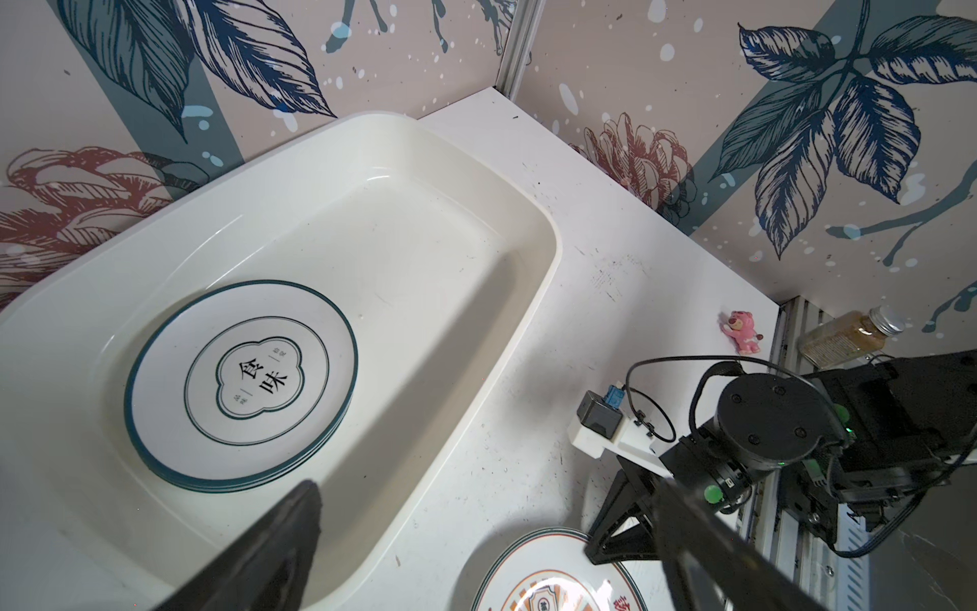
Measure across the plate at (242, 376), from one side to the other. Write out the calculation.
Real size ≈ 18.1 cm
Edge pixels: (193, 301), (290, 469)
Size in pixels = √((290 − 193)² + (469 − 301)²) = 194 px
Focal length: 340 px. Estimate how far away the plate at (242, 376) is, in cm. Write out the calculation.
Depth = focal length × real size / size in pixels = 340 × 18.1 / 194 = 31.7 cm
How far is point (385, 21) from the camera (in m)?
0.479
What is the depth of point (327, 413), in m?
0.321
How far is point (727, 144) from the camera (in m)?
0.595
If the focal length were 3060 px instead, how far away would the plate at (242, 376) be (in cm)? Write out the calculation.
Depth = focal length × real size / size in pixels = 3060 × 18.1 / 194 = 285.5 cm
